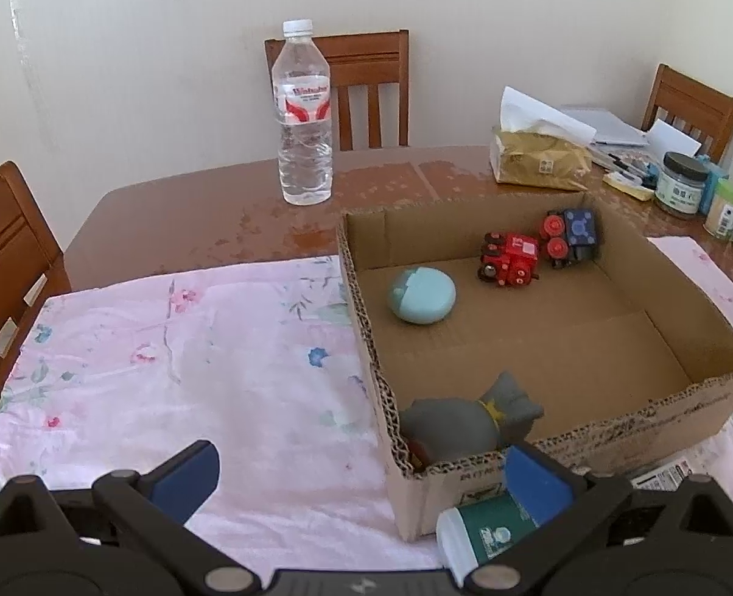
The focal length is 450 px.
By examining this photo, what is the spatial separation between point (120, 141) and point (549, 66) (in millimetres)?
1347

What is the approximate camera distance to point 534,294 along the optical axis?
371 millimetres

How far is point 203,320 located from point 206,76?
1.03m

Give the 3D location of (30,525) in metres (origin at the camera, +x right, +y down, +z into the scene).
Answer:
(-0.072, 0.046, 0.067)

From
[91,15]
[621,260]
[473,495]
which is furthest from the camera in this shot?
[91,15]

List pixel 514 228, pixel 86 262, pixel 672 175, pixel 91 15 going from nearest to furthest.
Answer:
pixel 514 228
pixel 86 262
pixel 672 175
pixel 91 15

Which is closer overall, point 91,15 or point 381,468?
point 381,468

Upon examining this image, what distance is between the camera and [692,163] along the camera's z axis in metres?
0.50

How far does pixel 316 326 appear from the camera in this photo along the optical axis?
363 mm

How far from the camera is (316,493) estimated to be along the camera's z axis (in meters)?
0.25

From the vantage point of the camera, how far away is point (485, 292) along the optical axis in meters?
0.38

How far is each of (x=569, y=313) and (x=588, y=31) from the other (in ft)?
4.38

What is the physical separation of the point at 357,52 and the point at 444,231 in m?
0.94

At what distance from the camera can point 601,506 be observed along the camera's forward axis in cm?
7.4

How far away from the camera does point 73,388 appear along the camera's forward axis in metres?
0.31

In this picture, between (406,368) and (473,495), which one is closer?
(473,495)

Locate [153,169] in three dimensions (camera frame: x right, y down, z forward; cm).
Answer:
(-64.4, -40.4, 123.9)

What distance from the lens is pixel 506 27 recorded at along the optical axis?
45.43 inches

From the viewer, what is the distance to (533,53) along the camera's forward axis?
1.21 m

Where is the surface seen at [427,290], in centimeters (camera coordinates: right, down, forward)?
(4.6, -0.6, 34.1)

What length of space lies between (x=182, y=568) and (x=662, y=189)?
0.68 metres

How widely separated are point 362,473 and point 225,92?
1200 mm

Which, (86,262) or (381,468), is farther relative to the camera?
(86,262)
